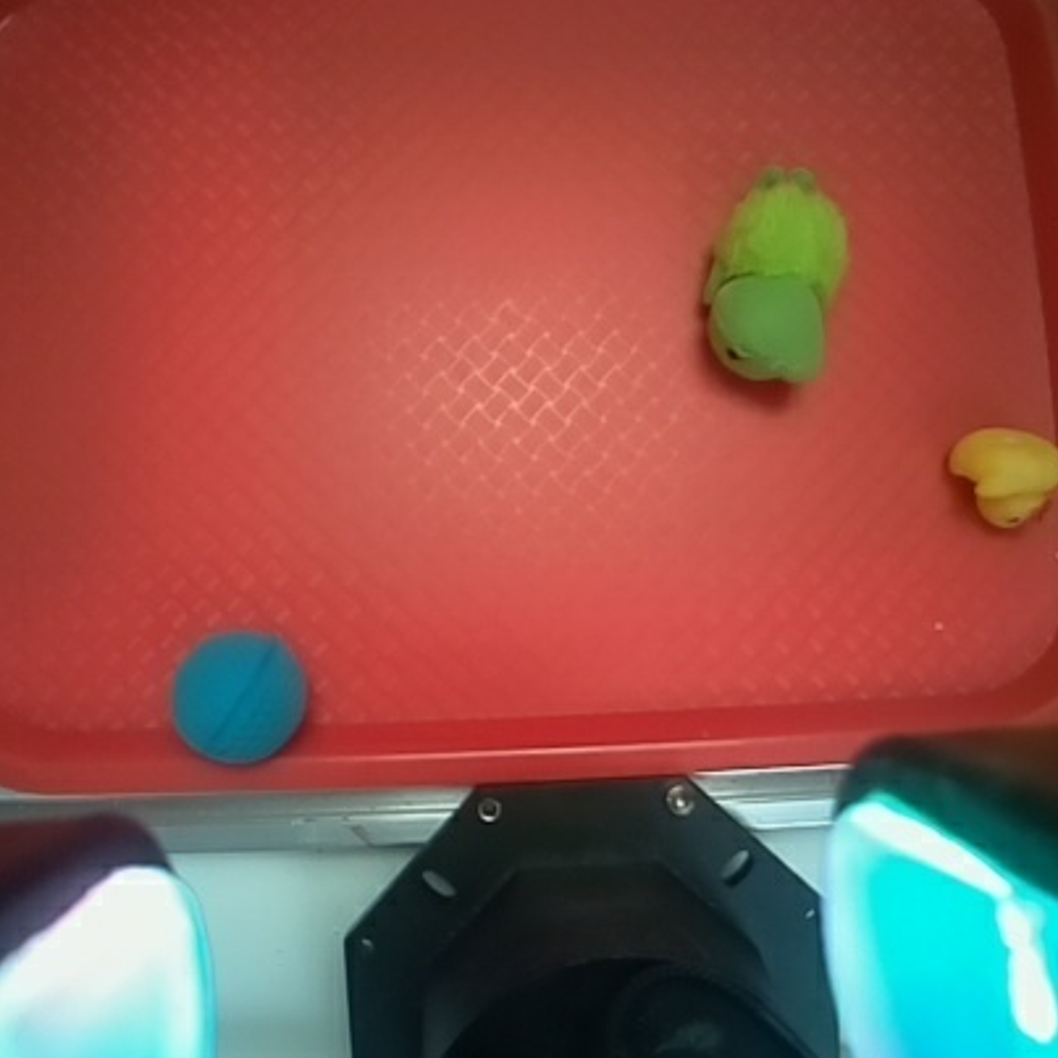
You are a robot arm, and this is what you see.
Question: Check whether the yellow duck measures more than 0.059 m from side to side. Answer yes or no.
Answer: no

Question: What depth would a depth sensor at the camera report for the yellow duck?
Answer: 0.294 m

